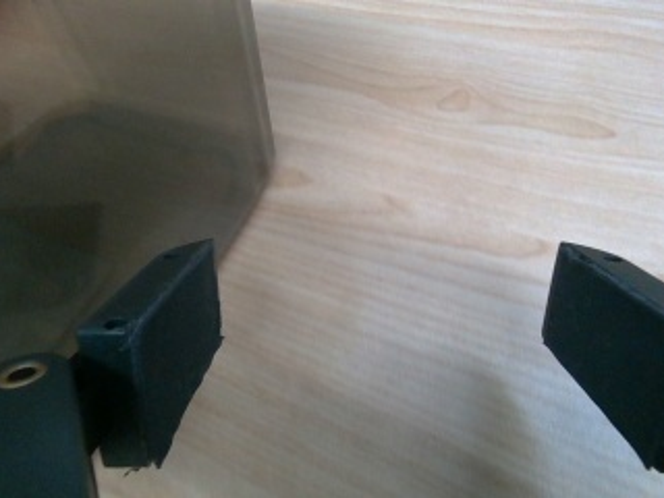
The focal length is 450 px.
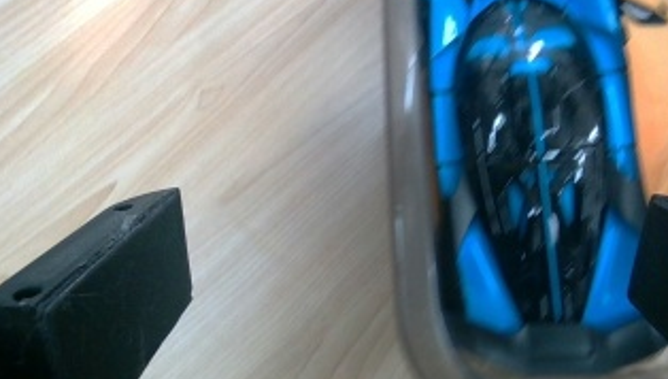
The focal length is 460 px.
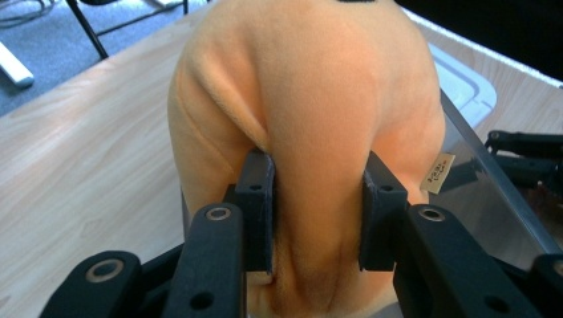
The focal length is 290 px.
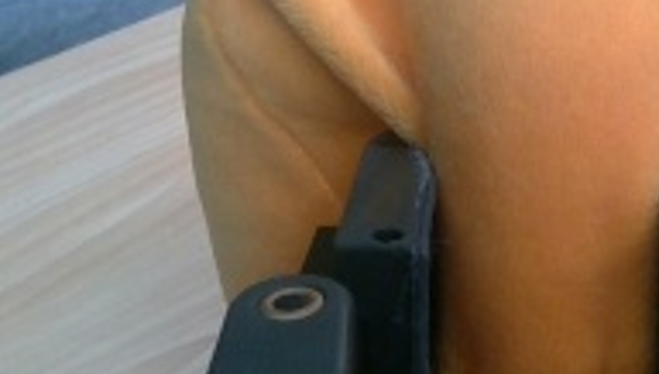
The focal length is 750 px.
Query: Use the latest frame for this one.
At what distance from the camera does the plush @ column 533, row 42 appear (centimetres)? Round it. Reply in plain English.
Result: About 8 centimetres.
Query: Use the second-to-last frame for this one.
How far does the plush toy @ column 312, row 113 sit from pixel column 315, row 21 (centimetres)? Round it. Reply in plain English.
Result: Around 3 centimetres, point to point.
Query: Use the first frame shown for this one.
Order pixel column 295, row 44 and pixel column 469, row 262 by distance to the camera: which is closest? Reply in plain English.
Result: Pixel column 469, row 262, by the look of it.
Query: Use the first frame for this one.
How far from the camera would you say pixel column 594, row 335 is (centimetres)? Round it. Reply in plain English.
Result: Its depth is about 8 centimetres.
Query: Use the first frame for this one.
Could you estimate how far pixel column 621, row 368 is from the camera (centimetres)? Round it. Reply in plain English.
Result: Roughly 7 centimetres.
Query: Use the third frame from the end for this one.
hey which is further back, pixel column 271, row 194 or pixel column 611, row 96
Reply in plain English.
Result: I'd go with pixel column 271, row 194.
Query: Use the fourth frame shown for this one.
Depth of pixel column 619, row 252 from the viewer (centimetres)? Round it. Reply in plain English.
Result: I'd say 8 centimetres.
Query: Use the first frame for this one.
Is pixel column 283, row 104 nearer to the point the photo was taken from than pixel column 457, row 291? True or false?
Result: False.
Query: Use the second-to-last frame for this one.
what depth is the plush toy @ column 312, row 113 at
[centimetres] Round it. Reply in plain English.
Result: About 8 centimetres.
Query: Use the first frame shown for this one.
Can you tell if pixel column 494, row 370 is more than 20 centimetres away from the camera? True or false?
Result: False.
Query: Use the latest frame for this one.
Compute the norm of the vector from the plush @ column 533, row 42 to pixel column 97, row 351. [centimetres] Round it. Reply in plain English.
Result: About 28 centimetres.
